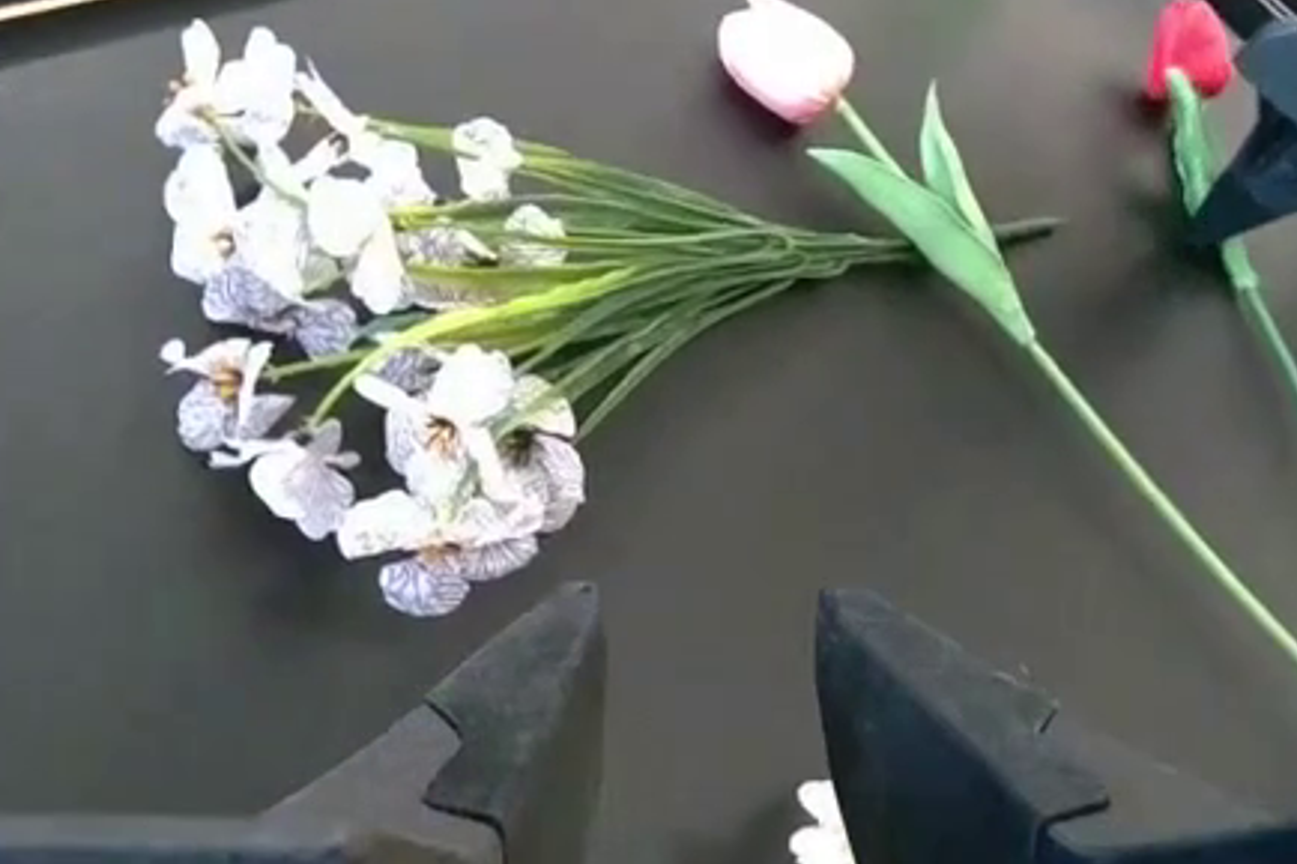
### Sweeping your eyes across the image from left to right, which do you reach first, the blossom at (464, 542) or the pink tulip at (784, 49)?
the blossom

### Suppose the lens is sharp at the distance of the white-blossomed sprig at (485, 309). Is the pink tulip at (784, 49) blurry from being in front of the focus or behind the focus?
behind the focus

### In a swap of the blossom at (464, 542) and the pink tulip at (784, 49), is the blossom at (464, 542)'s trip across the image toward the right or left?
right

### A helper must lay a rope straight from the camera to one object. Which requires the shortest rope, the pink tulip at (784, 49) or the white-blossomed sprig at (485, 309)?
the white-blossomed sprig

